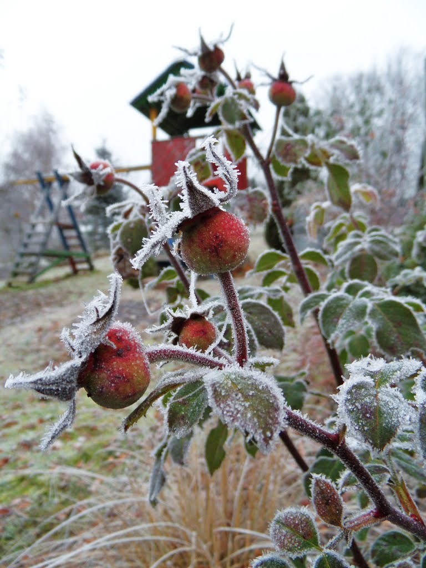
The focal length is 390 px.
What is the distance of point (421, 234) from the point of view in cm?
133

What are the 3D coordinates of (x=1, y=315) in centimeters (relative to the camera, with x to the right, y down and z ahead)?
(-268, 40, 498)

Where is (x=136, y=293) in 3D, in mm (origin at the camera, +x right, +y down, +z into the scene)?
(-989, 119, 5082)

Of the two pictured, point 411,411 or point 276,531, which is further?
point 276,531

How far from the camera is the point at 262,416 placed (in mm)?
243

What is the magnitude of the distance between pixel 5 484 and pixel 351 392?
1825mm

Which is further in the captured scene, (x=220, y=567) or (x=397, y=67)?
(x=397, y=67)

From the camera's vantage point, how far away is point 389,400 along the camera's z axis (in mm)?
284

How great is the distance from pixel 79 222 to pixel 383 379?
11.9 m

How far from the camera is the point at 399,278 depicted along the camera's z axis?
103cm

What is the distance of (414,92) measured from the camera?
8.55 m

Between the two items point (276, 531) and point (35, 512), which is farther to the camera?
point (35, 512)

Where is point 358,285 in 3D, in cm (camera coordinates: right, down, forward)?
(26, 0, 71)

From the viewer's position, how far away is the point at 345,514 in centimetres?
102

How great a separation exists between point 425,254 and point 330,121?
24.1 feet

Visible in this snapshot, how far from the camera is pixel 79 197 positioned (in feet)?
2.15

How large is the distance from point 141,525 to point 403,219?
3855 millimetres

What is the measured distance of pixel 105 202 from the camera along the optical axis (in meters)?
2.31

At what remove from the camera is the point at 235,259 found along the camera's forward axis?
278 millimetres

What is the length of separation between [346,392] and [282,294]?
48cm

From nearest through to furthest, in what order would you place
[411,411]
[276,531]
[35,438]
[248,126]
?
[411,411]
[276,531]
[248,126]
[35,438]

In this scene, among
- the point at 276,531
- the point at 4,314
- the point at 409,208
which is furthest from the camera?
the point at 4,314

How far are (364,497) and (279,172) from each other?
2.00 ft
